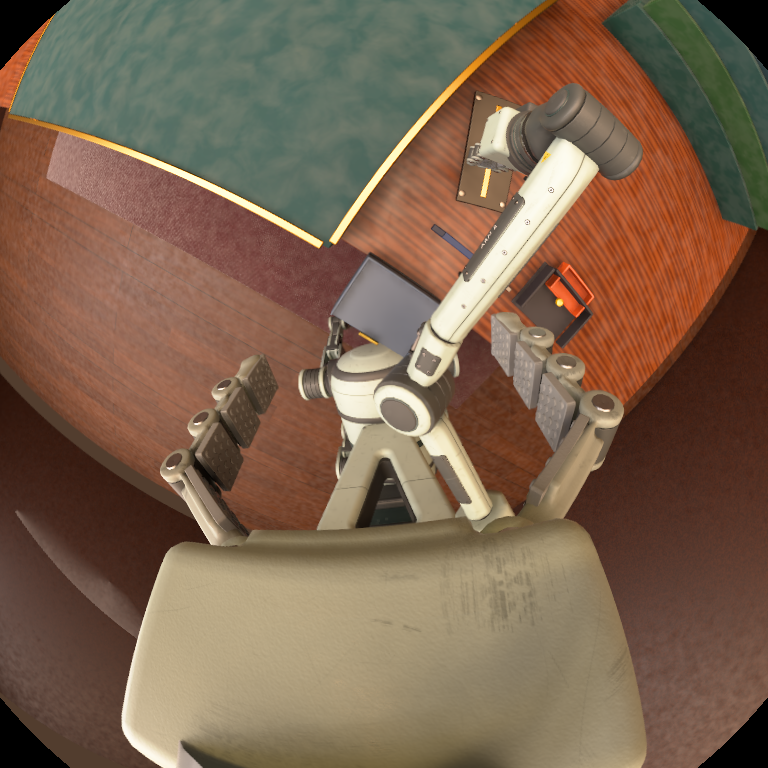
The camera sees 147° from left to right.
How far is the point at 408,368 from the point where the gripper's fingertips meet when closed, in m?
0.20

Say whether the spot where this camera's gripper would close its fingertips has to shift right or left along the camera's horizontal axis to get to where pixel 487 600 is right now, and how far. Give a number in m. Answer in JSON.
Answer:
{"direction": "right", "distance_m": 0.017}

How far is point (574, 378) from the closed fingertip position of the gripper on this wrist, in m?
0.09

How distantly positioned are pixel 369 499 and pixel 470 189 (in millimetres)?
637

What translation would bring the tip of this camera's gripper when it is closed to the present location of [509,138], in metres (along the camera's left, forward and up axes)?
(-0.115, 0.037, 0.202)

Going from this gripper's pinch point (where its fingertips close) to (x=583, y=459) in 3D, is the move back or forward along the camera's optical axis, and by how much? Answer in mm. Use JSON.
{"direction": "back", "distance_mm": 83}

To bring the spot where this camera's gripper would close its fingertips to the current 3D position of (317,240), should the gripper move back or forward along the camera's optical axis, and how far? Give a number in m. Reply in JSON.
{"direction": "forward", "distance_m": 0.209}

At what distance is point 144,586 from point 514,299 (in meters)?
3.33

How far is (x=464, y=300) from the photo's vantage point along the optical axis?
24.6 centimetres

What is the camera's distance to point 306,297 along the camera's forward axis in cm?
127.0

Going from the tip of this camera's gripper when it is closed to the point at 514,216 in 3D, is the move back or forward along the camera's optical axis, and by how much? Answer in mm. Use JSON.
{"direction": "forward", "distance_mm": 32}

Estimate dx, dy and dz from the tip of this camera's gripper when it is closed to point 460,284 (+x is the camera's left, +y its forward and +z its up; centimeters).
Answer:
(-7.0, 9.5, 7.0)

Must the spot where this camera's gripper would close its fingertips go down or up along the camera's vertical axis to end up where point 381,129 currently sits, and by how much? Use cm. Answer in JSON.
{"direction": "up", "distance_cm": 30.2}

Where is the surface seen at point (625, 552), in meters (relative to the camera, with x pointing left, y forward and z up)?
(-1.545, 1.249, -1.078)

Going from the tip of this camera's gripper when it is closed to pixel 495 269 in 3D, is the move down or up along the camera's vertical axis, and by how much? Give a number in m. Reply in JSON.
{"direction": "up", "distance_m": 0.074}

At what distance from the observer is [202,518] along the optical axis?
0.07m

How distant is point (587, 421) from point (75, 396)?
311.7 centimetres

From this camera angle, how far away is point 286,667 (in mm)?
26

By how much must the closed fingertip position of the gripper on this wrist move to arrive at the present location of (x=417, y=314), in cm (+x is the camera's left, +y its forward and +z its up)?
(-6.1, 35.3, 10.3)

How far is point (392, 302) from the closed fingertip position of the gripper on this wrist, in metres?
0.36
